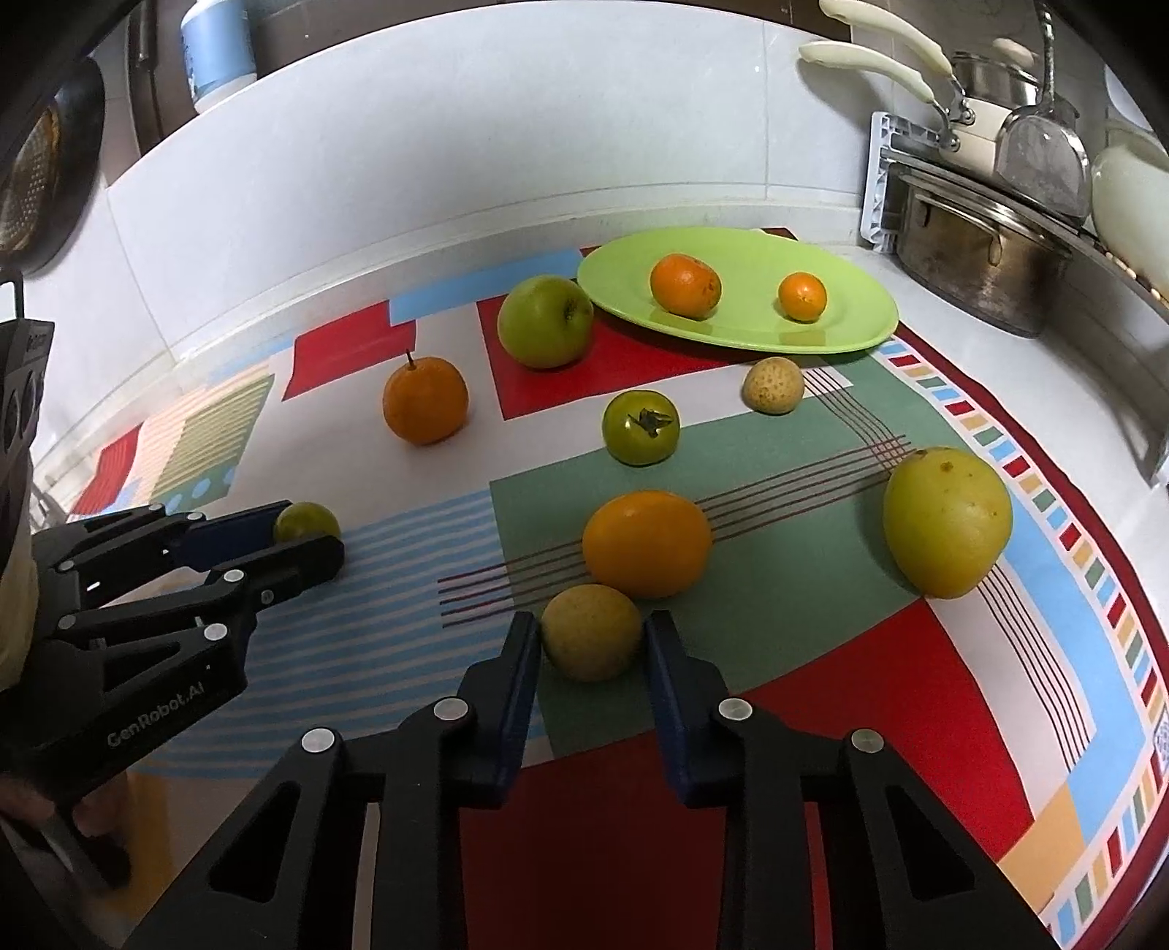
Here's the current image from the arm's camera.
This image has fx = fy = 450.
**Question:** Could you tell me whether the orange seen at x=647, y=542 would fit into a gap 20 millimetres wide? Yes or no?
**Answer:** no

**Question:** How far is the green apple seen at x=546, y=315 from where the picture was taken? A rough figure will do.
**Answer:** 200 millimetres

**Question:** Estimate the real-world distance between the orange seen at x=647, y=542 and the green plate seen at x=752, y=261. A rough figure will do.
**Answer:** 292 millimetres

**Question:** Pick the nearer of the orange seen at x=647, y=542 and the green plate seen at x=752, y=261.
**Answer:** the orange

